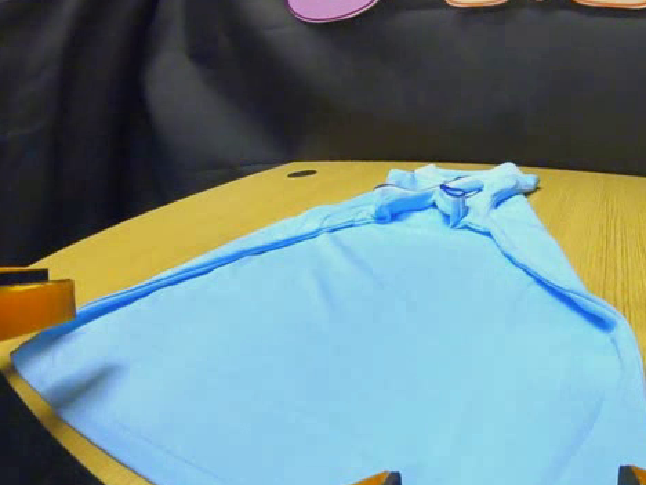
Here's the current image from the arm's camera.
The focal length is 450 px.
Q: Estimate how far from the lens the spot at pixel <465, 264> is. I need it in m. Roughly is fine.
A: Maybe 0.34 metres.
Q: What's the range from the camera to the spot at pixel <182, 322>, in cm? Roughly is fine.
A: I'd estimate 33 centimetres.
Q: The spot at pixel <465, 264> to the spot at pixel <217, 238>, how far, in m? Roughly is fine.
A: Best guess: 0.30 metres.
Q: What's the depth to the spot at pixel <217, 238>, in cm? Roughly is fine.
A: About 52 centimetres from the camera.
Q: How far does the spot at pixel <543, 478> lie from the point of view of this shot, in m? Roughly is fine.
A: The camera is 0.14 metres from the spot at pixel <543, 478>.
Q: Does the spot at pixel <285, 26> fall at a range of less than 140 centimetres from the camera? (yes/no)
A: yes
